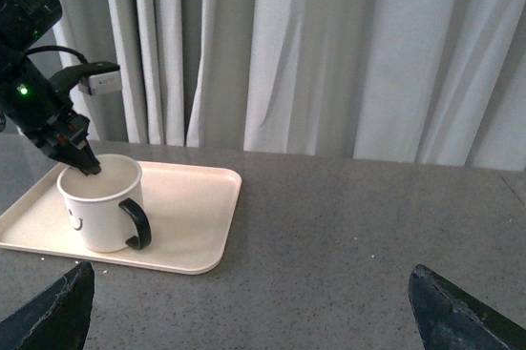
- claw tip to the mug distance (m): 0.343
